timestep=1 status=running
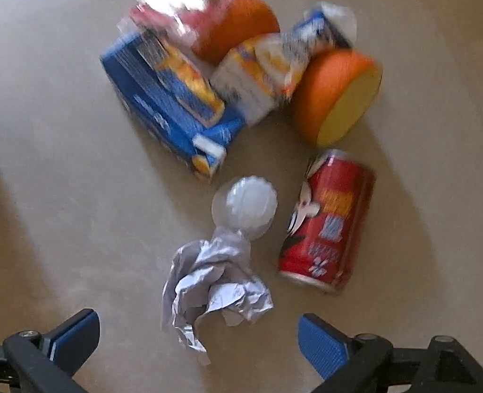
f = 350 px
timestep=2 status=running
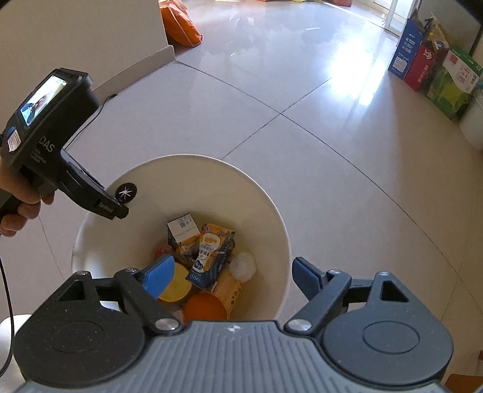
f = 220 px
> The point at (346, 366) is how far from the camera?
36 millimeters
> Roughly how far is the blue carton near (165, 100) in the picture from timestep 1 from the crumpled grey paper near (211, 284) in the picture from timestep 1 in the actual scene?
132 millimeters
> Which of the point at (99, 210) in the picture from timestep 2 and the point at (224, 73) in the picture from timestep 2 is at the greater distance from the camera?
The point at (224, 73) in the picture from timestep 2
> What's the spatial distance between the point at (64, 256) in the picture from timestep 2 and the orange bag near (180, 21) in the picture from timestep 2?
916 millimeters
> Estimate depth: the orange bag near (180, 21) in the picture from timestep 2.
651 millimeters
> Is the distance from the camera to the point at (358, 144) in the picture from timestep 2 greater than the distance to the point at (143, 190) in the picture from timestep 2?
Yes
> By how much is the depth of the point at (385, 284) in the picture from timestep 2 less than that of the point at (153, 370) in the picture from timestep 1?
155 millimeters
